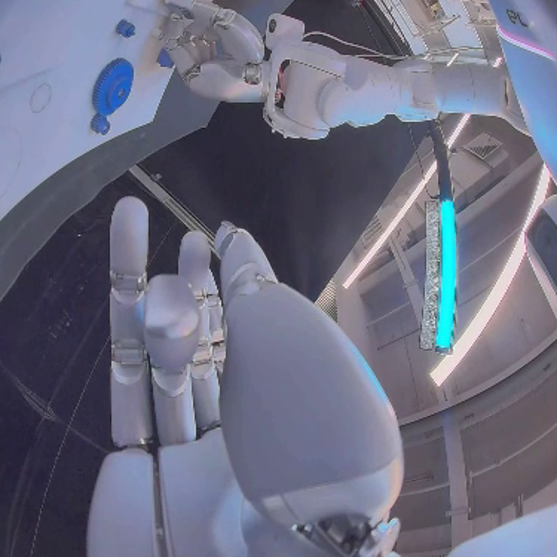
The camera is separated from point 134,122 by 0.25 m.
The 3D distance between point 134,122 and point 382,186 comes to 1.49 m.
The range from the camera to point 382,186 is 1.31 m.
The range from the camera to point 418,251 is 2.55 m.
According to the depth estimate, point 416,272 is 2.50 m from the camera.
